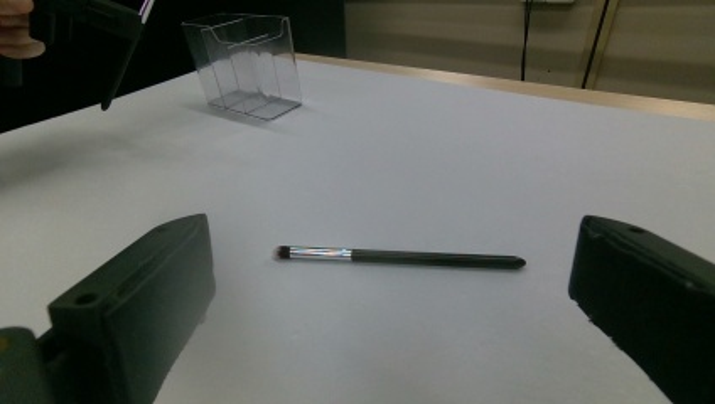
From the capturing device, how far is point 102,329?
0.173 ft

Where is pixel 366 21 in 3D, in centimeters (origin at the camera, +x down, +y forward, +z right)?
(-83.3, 168.6, 4.6)

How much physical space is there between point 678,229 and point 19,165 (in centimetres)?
58.6

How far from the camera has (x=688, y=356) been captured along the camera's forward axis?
0.063m

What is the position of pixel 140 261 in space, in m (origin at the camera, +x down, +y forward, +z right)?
(0.011, 0.064, -0.038)

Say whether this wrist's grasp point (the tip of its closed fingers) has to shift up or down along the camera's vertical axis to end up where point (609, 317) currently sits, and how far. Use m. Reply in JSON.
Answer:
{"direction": "down", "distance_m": 0.019}

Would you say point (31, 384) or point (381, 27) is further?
point (381, 27)

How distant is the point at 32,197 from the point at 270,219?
23.9 centimetres

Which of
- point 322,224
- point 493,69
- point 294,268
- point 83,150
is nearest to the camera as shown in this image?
point 294,268

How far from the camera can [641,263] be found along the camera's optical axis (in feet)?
0.227

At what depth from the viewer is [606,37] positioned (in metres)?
1.240

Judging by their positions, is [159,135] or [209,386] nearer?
[209,386]

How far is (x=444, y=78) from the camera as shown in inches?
21.49

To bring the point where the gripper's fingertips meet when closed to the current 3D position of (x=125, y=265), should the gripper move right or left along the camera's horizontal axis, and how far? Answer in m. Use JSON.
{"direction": "left", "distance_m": 0.049}

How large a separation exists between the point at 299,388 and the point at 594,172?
0.872 ft

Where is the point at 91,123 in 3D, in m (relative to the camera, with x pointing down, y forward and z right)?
(-0.100, 0.468, -0.341)

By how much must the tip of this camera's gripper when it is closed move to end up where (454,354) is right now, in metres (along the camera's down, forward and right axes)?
(0.067, 0.064, 0.038)

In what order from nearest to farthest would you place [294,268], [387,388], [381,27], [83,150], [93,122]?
[387,388]
[294,268]
[83,150]
[93,122]
[381,27]

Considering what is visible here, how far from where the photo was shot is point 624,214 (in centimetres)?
24.3

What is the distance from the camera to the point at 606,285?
0.078 meters

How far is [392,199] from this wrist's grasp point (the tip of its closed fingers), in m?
0.171

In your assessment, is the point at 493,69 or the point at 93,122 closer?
the point at 93,122

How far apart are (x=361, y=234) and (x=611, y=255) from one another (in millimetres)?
183

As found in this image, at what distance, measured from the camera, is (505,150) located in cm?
32.5

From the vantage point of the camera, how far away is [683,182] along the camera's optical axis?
26.4 centimetres

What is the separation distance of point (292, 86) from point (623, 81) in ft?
4.432

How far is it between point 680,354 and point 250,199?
277 mm
